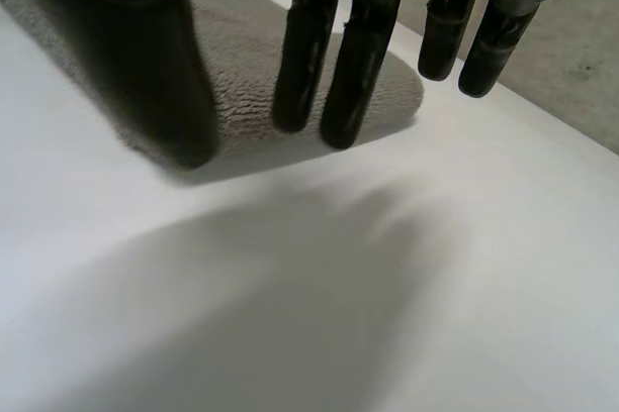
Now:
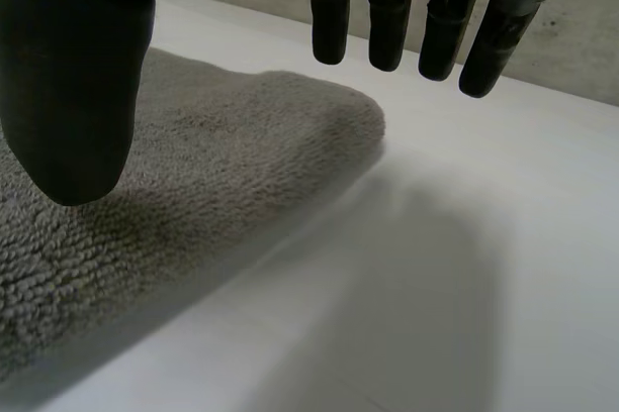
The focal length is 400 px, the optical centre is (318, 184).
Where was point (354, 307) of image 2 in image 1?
[373, 205]
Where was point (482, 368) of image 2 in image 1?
[446, 261]
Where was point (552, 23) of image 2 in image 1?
[587, 68]
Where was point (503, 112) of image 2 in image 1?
[518, 128]
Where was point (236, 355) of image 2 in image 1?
[296, 203]
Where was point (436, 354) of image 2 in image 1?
[419, 245]
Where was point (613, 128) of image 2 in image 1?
[605, 169]
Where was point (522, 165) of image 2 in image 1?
[518, 167]
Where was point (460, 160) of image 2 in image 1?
[471, 148]
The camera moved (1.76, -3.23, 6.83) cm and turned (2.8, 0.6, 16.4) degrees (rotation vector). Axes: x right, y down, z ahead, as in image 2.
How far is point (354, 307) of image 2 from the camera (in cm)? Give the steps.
Match in image 1: (373, 205)
Lens distortion: small
With the camera's turn undone = (373, 205) rotated by (-2.8, -0.6, -16.4) degrees = (375, 209)
Disparity in y = 209 - 307 = -98 px
Pixels from centre = 209 - 184 = 25 px
Depth = (focal length * move down - pixels from centre * move ahead) / disparity = (400 * (-3.23) - 25 * 6.83) / (-98) = (-1292 - 170.75) / (-98) = -1462.75 / (-98) = 14.9 cm
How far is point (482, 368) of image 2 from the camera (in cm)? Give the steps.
Match in image 1: (446, 261)
Lens distortion: small
With the camera's turn undone = (446, 261) rotated by (-2.8, -0.6, -16.4) degrees = (462, 242)
Disparity in y = 242 - 368 = -126 px
Pixels from centre = 242 - 184 = 58 px
Depth = (focal length * move down - pixels from centre * move ahead) / disparity = (400 * (-3.23) - 58 * 6.83) / (-126) = (-1292 - 396.14) / (-126) = -1688.14 / (-126) = 13.4 cm
